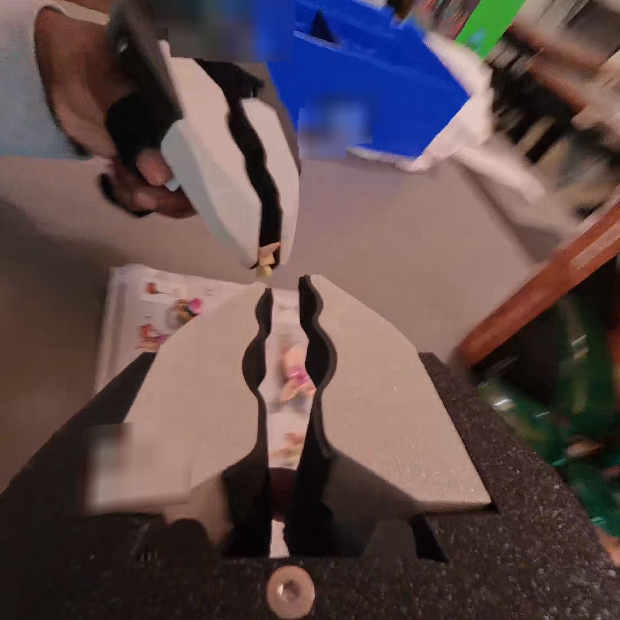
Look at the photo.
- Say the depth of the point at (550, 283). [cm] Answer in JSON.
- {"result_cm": 27.4}
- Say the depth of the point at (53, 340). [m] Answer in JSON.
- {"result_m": 0.217}
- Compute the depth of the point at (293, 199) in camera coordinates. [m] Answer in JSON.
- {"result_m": 0.172}
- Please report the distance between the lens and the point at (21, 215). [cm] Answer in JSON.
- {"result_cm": 26.1}
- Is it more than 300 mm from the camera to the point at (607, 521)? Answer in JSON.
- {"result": false}
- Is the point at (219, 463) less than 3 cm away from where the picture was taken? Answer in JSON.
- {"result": false}
